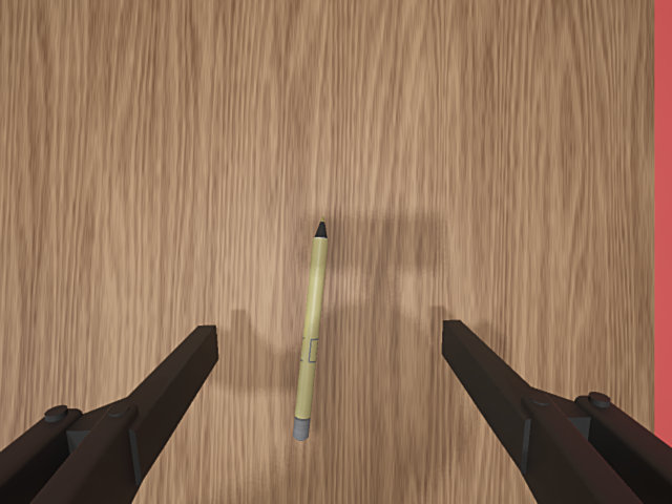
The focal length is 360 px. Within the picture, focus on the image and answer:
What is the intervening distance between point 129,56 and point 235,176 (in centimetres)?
8.6

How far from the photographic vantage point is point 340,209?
0.625 ft

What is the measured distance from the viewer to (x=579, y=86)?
0.191 metres

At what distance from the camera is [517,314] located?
18.9 centimetres

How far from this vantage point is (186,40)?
0.193 meters

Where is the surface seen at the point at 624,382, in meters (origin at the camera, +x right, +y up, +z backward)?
(0.148, -0.067, -0.187)

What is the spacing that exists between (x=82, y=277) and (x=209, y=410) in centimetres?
9.6

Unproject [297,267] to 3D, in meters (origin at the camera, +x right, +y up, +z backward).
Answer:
(-0.020, -0.008, -0.190)

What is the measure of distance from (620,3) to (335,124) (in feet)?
0.536

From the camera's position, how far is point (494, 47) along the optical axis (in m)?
0.192

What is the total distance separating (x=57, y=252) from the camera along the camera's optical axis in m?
0.191

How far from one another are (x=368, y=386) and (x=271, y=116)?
0.150 m

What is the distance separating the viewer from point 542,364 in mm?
188

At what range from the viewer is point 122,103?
19.3cm

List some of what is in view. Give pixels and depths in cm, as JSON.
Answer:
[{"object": "pen", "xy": [311, 333], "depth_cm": 18.1}]
